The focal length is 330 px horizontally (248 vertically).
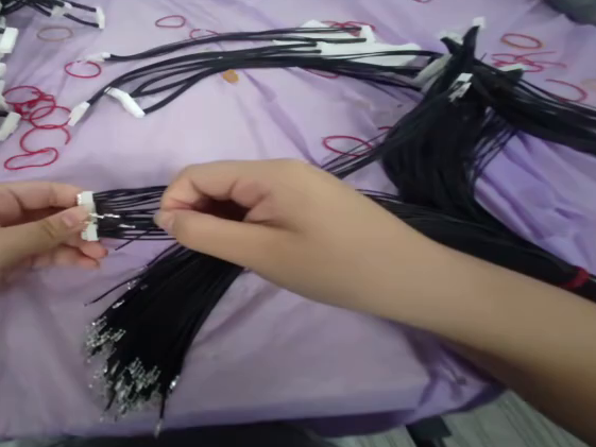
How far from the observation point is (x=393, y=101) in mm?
349

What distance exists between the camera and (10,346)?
0.140 meters

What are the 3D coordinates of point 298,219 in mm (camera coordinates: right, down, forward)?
(0, -2, 135)

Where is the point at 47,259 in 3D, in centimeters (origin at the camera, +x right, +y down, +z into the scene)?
(-12.5, 3.2, 15.4)

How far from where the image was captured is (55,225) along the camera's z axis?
0.129 metres

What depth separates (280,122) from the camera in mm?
293

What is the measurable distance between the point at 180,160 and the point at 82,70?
173 millimetres

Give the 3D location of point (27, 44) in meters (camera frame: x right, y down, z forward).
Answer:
(-0.263, -0.253, 0.249)

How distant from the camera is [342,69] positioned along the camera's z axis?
361 mm

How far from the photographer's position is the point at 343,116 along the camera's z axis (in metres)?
0.319

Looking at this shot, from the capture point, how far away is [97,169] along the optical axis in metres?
0.208

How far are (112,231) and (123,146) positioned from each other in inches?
4.54

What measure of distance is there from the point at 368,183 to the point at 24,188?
0.780 feet

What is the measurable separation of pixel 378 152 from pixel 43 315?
0.267m

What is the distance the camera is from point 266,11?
1.298 ft

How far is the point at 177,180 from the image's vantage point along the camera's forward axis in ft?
0.489
